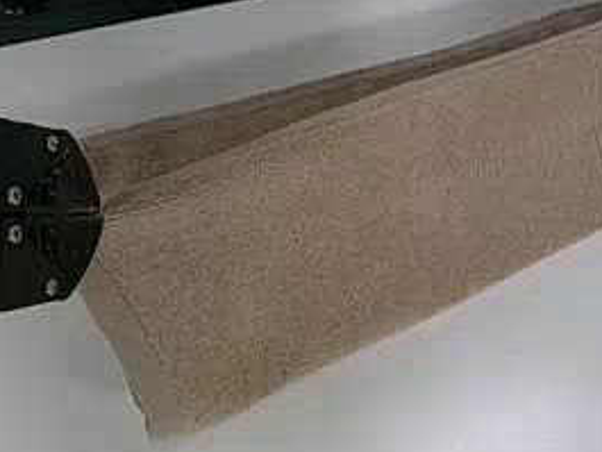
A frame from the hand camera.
Give me the direct distance from pixel (153, 110) to pixel (132, 141). (Unit: millimetres) Write numbers in words.
twenty-five millimetres
What's the length of the vector from pixel (155, 69) to pixel (419, 5), in millimetres? Write numbers in words.
one hundred ninety-nine millimetres
For pixel (528, 216) and pixel (132, 141), which is farther from the camera?
pixel (528, 216)
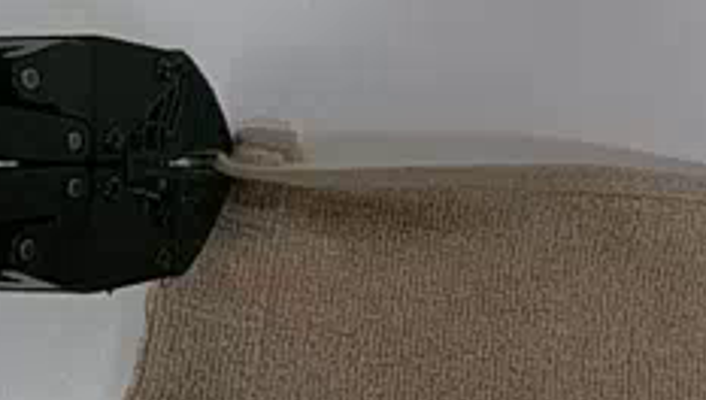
Give me the direct distance from pixel (68, 322) to the towel near (534, 350). (Unit: millimetres) Write numbers in words.
one hundred thirty-six millimetres
What's the length of the vector from pixel (119, 359) to pixel (477, 222), in millimetres? Write numbers in words.
one hundred eleven millimetres
